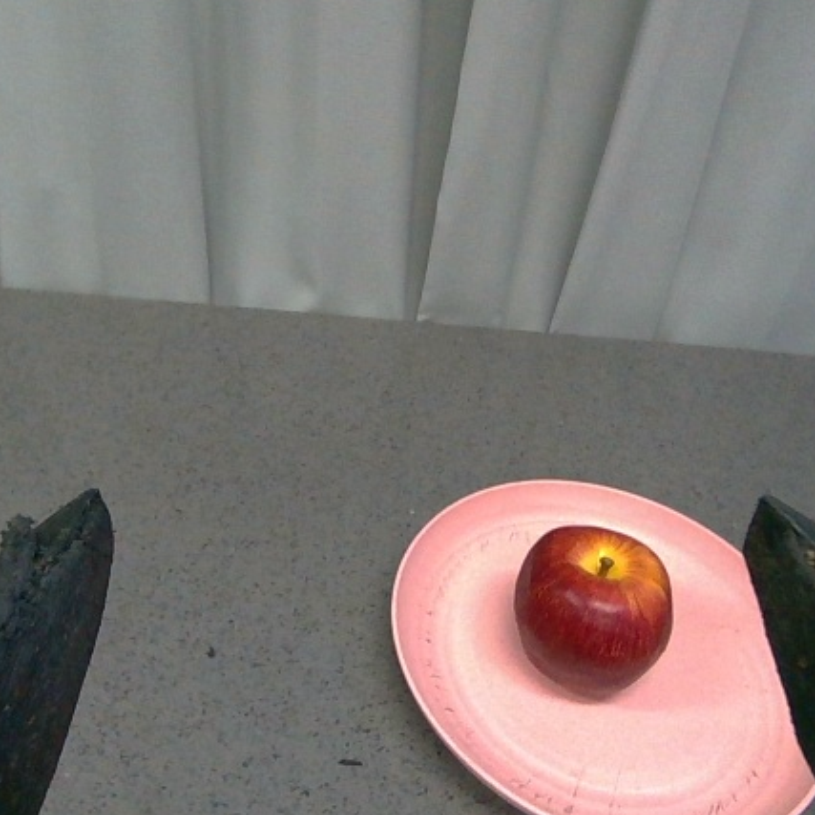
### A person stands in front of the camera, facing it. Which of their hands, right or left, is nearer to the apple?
Left

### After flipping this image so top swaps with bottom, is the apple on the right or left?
Right

